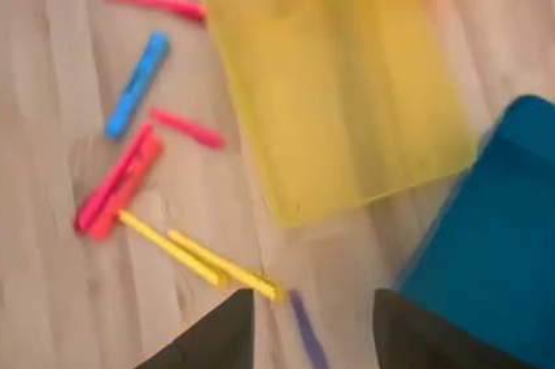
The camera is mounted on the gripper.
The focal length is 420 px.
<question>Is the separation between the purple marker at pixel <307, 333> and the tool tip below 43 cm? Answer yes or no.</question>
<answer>yes</answer>
